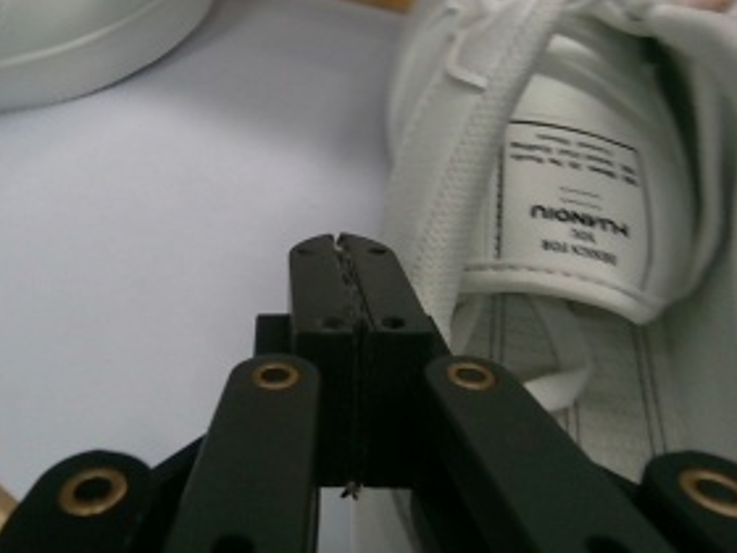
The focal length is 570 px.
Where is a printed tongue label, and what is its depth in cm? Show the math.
Position in the image: (575, 209)
Edge pixels: (501, 189), (649, 216)
Apparent size = √((649 - 501)² + (216 - 189)²) = 150 px
Real size ≈ 3.8 cm
Depth = focal length · real size / apparent size = 570 · 3.8 / 150 = 14.4 cm
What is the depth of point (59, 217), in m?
0.242
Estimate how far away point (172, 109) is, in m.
0.275
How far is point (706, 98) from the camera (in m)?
0.142
